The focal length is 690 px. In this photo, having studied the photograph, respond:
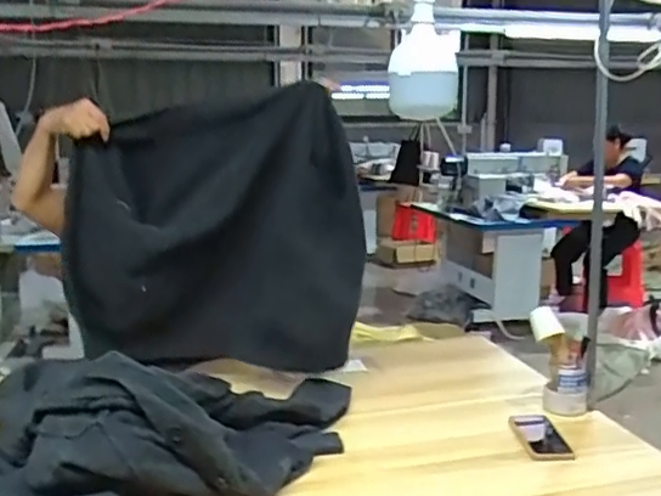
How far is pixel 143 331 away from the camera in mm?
1509

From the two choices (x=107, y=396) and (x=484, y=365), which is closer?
(x=107, y=396)

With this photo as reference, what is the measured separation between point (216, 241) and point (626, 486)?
2.949 feet

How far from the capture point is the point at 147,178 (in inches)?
57.78

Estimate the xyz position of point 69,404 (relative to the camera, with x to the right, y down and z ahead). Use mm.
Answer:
(-383, 229, 1010)

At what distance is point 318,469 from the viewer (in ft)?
3.856

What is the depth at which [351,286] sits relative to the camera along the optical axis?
149.2 centimetres

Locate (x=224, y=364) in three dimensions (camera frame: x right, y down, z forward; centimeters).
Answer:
(-24.2, 26.4, 156.3)

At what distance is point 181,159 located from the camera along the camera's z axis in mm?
1459

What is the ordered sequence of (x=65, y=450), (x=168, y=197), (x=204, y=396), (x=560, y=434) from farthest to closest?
(x=168, y=197) > (x=560, y=434) > (x=204, y=396) > (x=65, y=450)

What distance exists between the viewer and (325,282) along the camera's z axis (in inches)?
58.21

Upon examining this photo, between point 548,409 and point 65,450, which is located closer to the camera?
point 65,450

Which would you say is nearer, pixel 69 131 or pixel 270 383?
pixel 69 131

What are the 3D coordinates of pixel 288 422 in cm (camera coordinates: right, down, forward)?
(-7.8, 32.5, 128.1)

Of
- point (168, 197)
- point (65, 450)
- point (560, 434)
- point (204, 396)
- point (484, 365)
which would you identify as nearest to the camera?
point (65, 450)

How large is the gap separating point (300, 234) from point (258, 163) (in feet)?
0.561

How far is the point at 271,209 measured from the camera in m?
1.445

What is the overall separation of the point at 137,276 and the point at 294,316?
346 millimetres

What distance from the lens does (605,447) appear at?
126.3 cm

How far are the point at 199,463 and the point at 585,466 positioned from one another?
668mm

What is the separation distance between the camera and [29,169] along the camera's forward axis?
56.06 inches

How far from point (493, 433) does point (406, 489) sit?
0.266 metres

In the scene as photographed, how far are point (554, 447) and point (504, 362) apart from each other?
0.440 m
